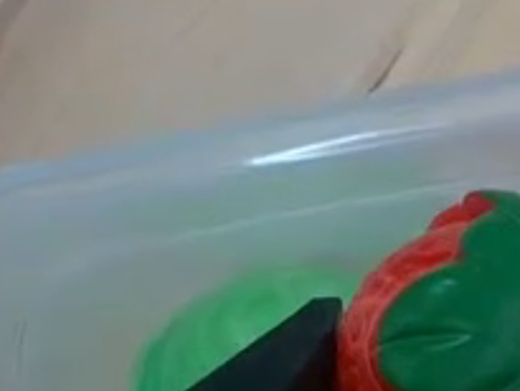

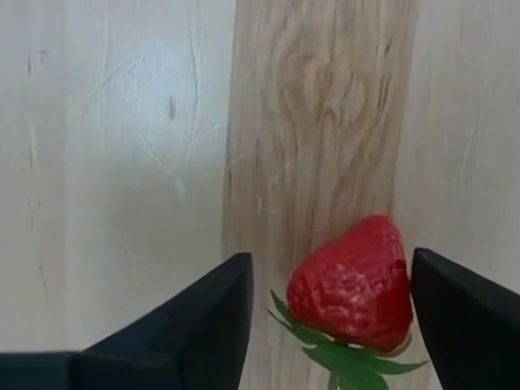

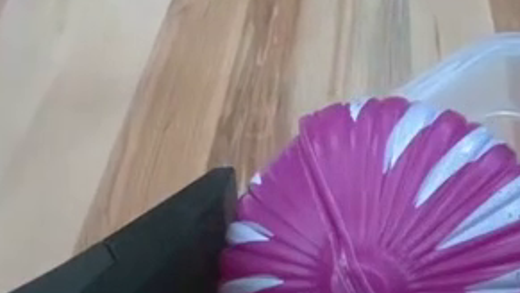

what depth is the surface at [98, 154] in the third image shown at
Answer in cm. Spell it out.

Twenty-six centimetres

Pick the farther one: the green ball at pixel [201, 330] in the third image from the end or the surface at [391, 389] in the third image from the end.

The green ball at pixel [201, 330] in the third image from the end

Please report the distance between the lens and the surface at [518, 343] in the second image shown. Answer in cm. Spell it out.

Six centimetres

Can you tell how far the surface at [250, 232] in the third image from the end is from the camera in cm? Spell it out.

Twenty centimetres

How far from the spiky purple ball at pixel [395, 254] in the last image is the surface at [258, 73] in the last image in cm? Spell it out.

Twenty-one centimetres

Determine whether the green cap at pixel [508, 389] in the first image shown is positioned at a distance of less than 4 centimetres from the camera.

No

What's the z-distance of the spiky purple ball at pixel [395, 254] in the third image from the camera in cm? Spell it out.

Eight centimetres

